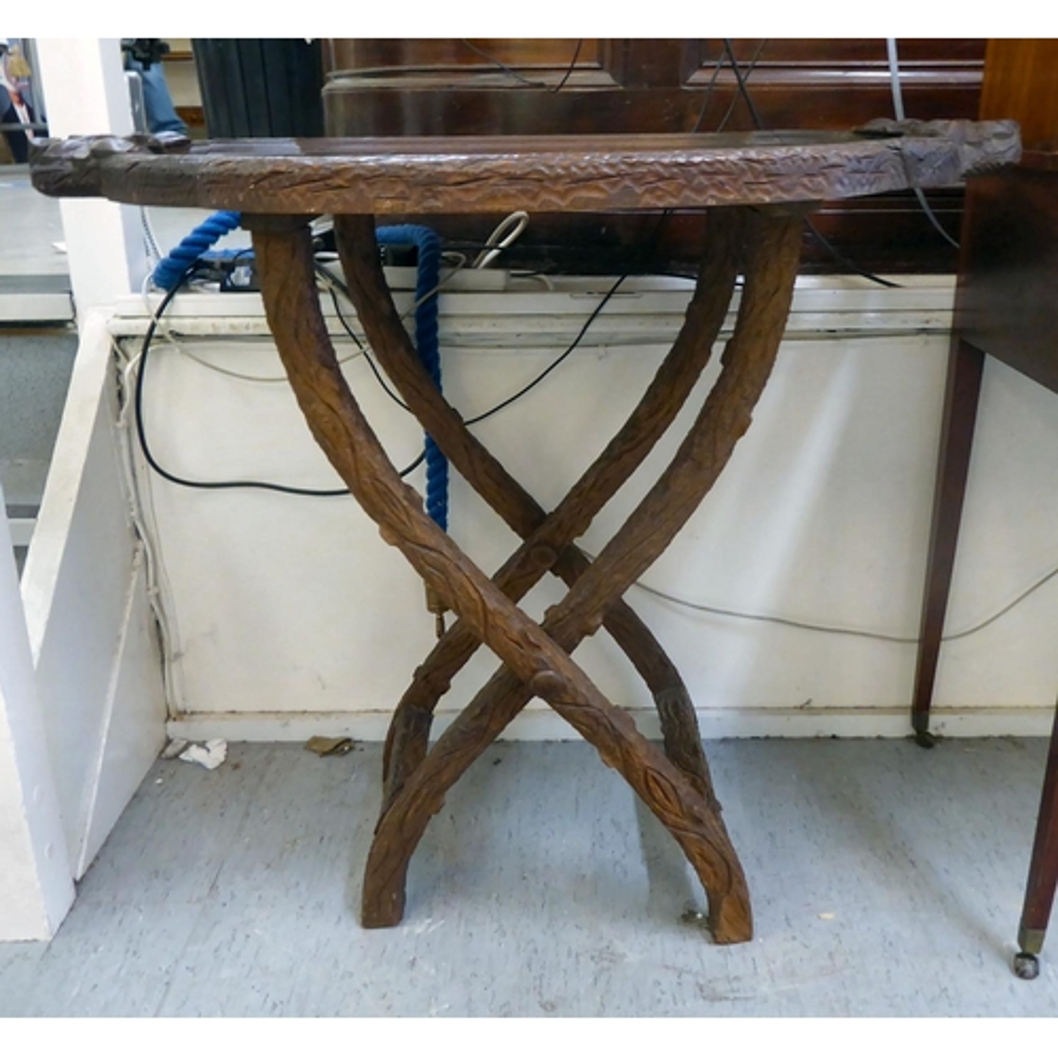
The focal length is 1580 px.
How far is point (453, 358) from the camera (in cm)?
173.3
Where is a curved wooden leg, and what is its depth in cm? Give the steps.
Location: (470, 580)
Endpoints: (248, 219), (750, 929)
Span in pixels = sqrt((750 - 248)^2 + (929 - 219)^2) = 870 px
Physical span ≈ 77.0 cm
Depth = focal length * physical span / span in pixels = 1580 * 77.0 / 870 = 139.8 cm
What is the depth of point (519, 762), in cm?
183.7
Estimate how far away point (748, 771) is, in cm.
181.6
